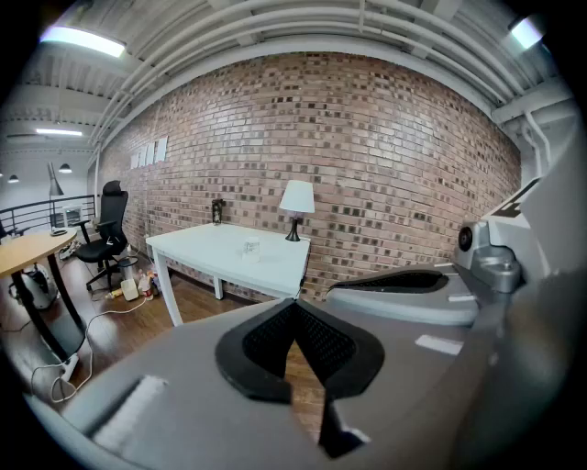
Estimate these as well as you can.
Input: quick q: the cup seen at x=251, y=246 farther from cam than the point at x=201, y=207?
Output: no
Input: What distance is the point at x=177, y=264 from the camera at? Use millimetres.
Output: Somewhere near 1375 millimetres.
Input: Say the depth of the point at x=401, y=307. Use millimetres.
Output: It's about 56 millimetres away.
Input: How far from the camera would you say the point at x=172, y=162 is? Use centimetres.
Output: Roughly 109.6 centimetres.
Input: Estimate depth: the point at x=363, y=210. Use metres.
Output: Roughly 0.895 metres.
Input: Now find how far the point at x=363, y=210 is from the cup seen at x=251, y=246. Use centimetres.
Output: Roughly 77.8 centimetres in a straight line.
